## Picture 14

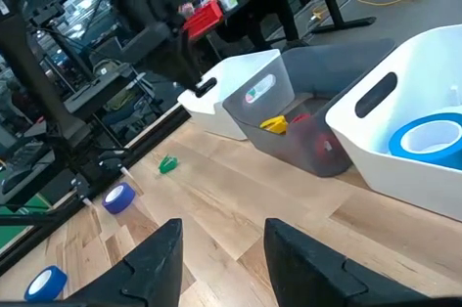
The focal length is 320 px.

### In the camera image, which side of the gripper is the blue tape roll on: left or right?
right

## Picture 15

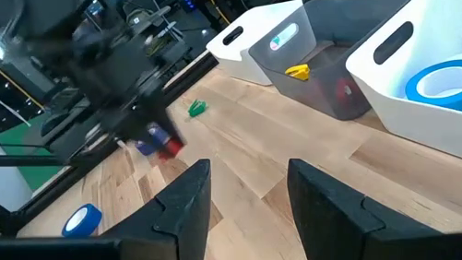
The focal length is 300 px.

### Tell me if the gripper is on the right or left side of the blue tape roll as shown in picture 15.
left

